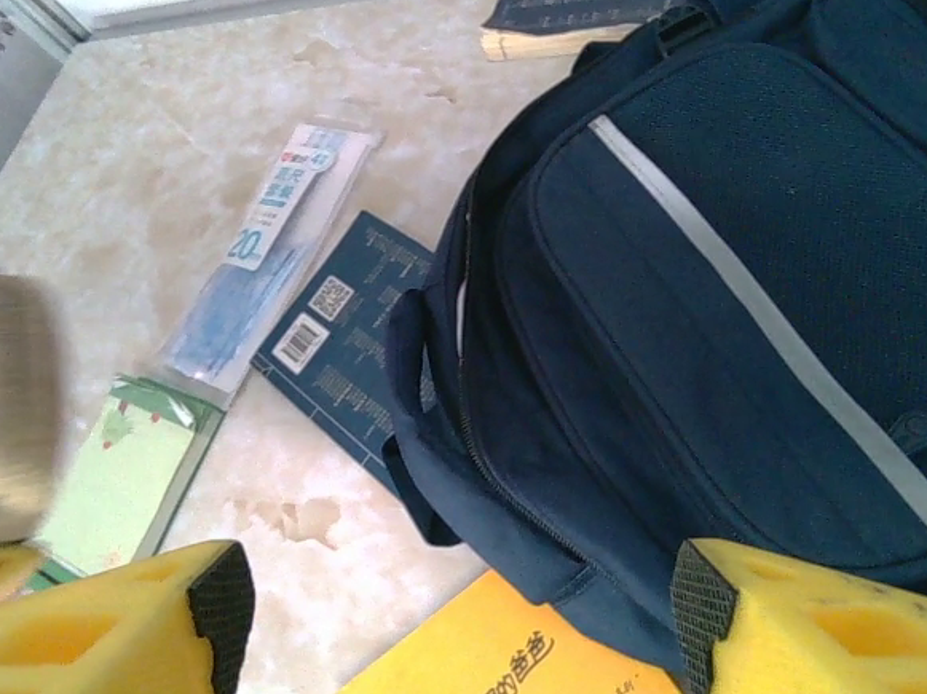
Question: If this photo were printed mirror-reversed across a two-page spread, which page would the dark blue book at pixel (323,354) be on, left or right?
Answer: right

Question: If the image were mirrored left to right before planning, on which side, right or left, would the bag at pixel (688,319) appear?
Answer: left

